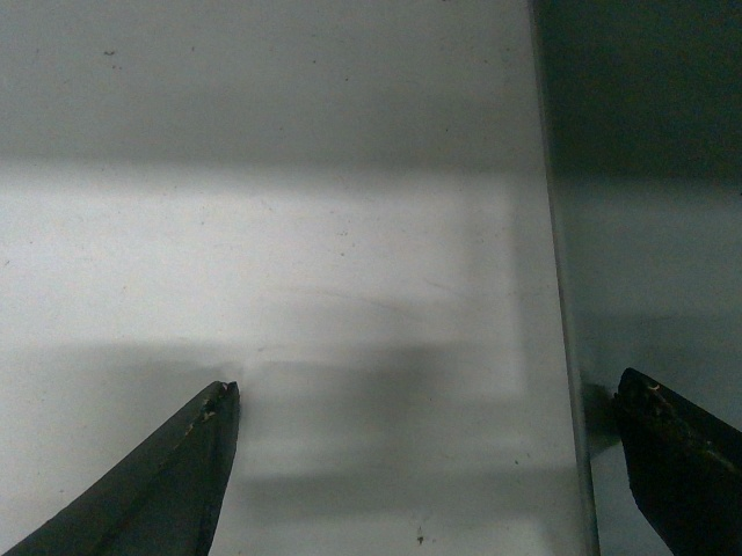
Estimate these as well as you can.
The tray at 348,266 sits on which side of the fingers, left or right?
Left.
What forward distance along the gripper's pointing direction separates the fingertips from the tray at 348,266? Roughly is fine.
1 in.
